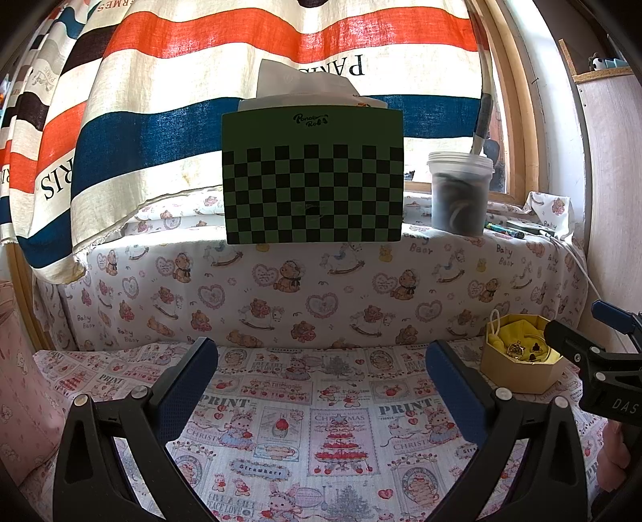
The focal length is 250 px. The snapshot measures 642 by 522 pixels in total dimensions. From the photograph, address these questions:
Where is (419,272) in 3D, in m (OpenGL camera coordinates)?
(0.115, -0.005, -0.267)

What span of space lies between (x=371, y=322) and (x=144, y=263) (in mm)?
297

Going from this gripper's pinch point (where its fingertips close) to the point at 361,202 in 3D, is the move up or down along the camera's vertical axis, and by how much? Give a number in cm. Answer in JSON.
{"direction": "up", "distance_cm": 9.6}

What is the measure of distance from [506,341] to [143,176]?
479mm

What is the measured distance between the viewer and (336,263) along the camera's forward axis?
0.263 metres

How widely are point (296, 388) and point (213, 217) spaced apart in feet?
0.898

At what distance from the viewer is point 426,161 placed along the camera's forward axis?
299 millimetres

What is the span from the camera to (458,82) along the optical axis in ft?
0.702

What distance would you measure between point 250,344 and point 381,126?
0.939 feet

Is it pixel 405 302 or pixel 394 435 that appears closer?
pixel 394 435

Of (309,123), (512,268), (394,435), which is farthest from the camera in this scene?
(512,268)

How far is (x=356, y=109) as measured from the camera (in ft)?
0.620

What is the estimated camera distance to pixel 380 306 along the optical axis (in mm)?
280

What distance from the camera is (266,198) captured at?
0.218 m

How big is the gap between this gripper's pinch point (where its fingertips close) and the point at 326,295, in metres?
0.145

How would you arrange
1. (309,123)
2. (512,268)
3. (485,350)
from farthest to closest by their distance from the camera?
(512,268)
(485,350)
(309,123)

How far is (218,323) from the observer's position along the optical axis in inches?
11.15

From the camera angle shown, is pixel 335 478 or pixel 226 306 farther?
pixel 226 306

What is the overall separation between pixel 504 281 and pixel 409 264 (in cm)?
15.5

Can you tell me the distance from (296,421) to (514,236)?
0.365m

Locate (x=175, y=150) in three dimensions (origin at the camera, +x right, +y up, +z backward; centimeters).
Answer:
(-16.1, 13.3, -22.0)

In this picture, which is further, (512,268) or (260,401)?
(512,268)

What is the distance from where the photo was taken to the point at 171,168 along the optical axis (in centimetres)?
22.7

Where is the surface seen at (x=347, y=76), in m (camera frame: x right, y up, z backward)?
(0.040, 0.267, -0.266)

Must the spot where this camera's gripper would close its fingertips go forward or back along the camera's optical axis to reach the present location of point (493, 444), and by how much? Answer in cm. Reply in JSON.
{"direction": "back", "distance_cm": 9.1}

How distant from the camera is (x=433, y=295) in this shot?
275 mm

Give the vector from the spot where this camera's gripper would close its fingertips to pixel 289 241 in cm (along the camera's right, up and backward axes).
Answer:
(-2.8, 6.0, -10.3)
